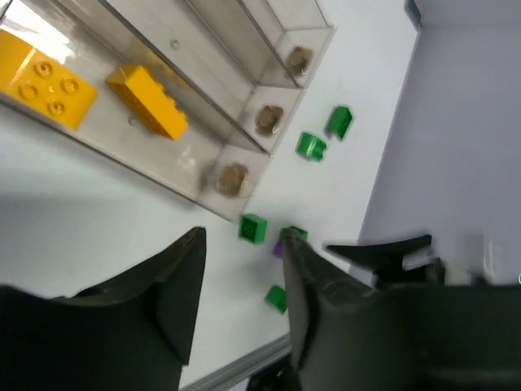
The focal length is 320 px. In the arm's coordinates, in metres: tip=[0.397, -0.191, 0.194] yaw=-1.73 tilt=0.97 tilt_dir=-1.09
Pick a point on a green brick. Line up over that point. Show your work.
Green brick: at (340, 120)
Going straight down, the gripper lands at: (83, 166)
Gap right in the image ≈ 0.379 m
Gap up in the image ≈ 0.002 m
Image right, in the arm's axes = (cos(yaw), sin(yaw)) = (cos(-1.73), sin(-1.73)) = (-0.159, -0.987)
Image up, in the arm's axes = (-sin(yaw), cos(yaw)) = (0.987, -0.159)
Move = gap right × image right + gap up × image up = 0.379 × (-0.159, -0.987) + 0.002 × (0.987, -0.159) = (-0.058, -0.374) m
Goal = tip + move = (0.397, -0.191) + (-0.058, -0.374) = (0.339, -0.565) m
Distance to move = √((-0.058)² + (-0.374)²) = 0.378 m
Already lined up (within 0.02 m)? 0.378 ≥ 0.02, so no
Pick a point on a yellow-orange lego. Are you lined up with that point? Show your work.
Yellow-orange lego: at (33, 79)
Going straight down, the gripper lands at: (83, 166)
Gap right in the image ≈ -0.033 m
Gap up in the image ≈ 0.068 m
Image right, in the arm's axes = (cos(yaw), sin(yaw)) = (cos(-1.73), sin(-1.73)) = (-0.159, -0.987)
Image up, in the arm's axes = (-sin(yaw), cos(yaw)) = (0.987, -0.159)
Move = gap right × image right + gap up × image up = -0.033 × (-0.159, -0.987) + 0.068 × (0.987, -0.159) = (0.072, 0.022) m
Goal = tip + move = (0.397, -0.191) + (0.072, 0.022) = (0.469, -0.169) m
Distance to move = √(0.072² + 0.022²) = 0.075 m
Lined up (within 0.02 m)? 0.075 ≥ 0.02, so no
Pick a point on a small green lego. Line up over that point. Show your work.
Small green lego: at (252, 227)
Going straight down, the gripper lands at: (83, 166)
Gap right in the image ≈ 0.182 m
Gap up in the image ≈ -0.116 m
Image right, in the arm's axes = (cos(yaw), sin(yaw)) = (cos(-1.73), sin(-1.73)) = (-0.159, -0.987)
Image up, in the arm's axes = (-sin(yaw), cos(yaw)) = (0.987, -0.159)
Move = gap right × image right + gap up × image up = 0.182 × (-0.159, -0.987) + (-0.116) × (0.987, -0.159) = (-0.143, -0.161) m
Goal = tip + move = (0.397, -0.191) + (-0.143, -0.161) = (0.254, -0.352) m
Distance to move = √((-0.143)² + (-0.161)²) = 0.215 m
Already lined up (within 0.02 m)? 0.215 ≥ 0.02, so no
